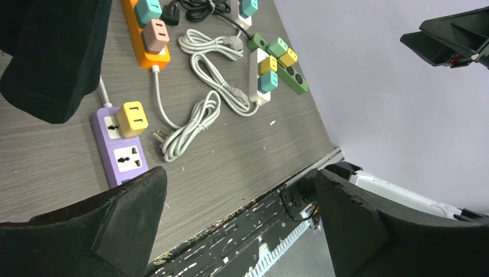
Operator: Suppose the camera sits at the origin with axes x right, y down, z forward. Where, in cm, is the yellow plug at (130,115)?
Robot: (-15.2, -3.3, 33.1)
Operator: From the spot where the gripper fingertips meet, where is the purple power strip? I want three numbers in cm, along the camera axes x right, y down, z forward.
Robot: (-17.5, -0.4, 20.4)
